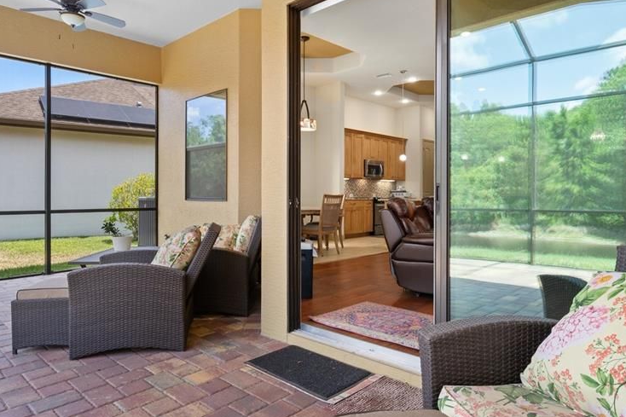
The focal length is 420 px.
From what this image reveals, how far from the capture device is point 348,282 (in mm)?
4858

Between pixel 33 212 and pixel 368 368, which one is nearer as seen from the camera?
pixel 368 368

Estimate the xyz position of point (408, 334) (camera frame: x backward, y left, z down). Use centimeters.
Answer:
(-301, -68, 90)

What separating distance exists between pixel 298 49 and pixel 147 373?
2328 mm

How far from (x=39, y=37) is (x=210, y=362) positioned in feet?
15.9

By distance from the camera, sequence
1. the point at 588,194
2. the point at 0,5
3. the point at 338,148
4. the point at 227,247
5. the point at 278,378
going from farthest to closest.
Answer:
the point at 338,148 > the point at 0,5 > the point at 227,247 > the point at 278,378 > the point at 588,194

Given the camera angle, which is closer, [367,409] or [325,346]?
[367,409]

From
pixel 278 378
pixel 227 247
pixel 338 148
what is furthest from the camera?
pixel 338 148

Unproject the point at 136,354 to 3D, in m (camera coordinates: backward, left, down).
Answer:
(-2.75, 1.17, 0.96)

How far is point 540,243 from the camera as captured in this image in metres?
2.04

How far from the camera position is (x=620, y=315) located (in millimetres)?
1213

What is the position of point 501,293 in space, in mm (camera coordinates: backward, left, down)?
(-2156, -965, 436)

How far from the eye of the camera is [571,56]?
1.91 meters

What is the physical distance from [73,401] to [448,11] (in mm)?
2794

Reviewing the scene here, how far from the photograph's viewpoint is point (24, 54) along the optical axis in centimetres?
500

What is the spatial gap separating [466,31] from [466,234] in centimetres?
107

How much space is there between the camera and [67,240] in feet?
19.3

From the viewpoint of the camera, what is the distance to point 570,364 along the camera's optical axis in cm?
123

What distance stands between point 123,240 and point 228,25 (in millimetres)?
3325

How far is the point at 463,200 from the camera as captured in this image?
2223mm

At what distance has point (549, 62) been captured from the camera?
1.98 metres

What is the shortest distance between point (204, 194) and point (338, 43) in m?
2.74

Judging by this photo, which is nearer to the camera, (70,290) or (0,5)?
(70,290)
